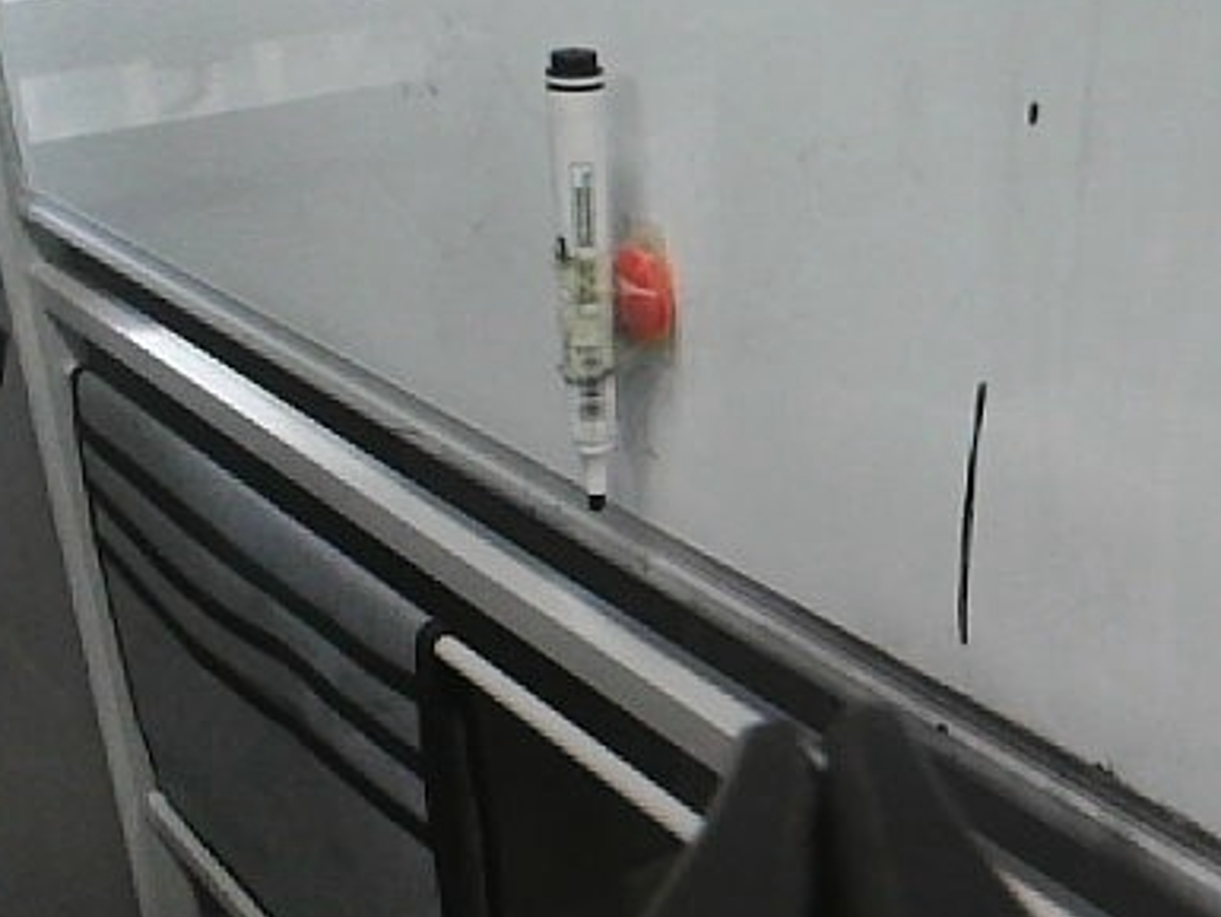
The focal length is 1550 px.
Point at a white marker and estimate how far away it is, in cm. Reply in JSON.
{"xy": [572, 68], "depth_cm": 40.3}
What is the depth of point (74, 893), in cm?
107.9
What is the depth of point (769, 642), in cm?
44.1
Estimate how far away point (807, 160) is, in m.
0.377
